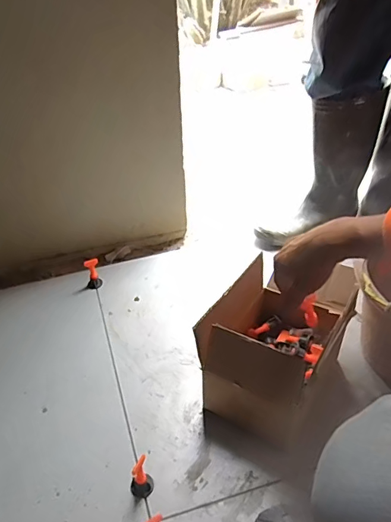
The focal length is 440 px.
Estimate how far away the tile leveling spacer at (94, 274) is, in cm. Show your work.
Endpoints: (91, 258), (95, 290)
Real span ≈ 7.0 cm
Span in the image = √((95 − 91)² + (290 − 258)²) = 32 px
Depth = focal length × real span ÷ span in the image = 440 × 7.0 ÷ 32 = 96.2 cm
